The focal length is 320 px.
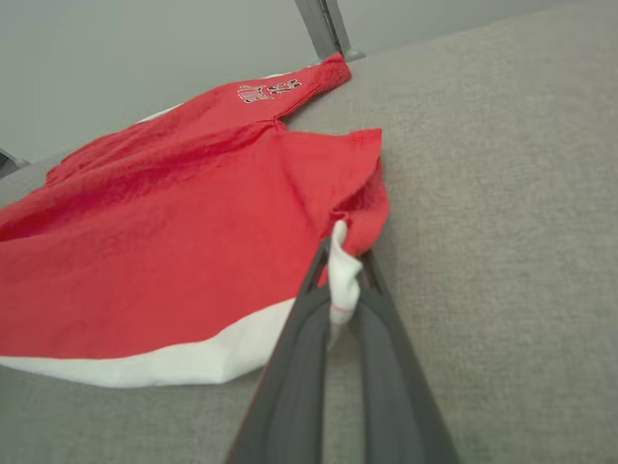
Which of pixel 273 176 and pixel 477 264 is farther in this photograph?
pixel 273 176

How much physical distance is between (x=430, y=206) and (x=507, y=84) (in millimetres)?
113

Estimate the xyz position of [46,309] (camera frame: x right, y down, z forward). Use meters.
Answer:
(-0.158, 0.047, 0.204)

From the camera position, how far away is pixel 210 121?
0.276 meters

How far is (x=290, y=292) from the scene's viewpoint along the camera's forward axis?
15.4 cm

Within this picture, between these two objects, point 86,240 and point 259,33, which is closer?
point 86,240

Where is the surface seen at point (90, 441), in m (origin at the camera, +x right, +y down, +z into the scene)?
(-0.113, 0.108, 0.171)

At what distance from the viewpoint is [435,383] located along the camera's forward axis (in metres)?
0.118

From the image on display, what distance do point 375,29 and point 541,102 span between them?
1.417 ft

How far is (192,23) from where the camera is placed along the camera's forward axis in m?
0.566

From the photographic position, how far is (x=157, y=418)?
0.161 metres

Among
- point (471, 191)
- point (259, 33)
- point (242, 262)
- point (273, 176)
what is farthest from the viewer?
point (259, 33)

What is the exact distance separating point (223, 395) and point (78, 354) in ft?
0.291

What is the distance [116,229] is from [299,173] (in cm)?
13.6

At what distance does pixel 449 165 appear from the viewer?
17.1 centimetres

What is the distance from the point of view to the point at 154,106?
73.1 cm

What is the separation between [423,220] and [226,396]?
128 mm

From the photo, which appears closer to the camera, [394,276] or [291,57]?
[394,276]

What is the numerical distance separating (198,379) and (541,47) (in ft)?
0.992

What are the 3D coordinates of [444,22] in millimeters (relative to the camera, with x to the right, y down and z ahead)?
(218, -341, 478)

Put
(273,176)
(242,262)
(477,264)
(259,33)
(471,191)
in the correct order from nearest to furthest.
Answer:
1. (477,264)
2. (471,191)
3. (242,262)
4. (273,176)
5. (259,33)

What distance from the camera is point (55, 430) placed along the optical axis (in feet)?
0.607

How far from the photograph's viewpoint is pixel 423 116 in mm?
204
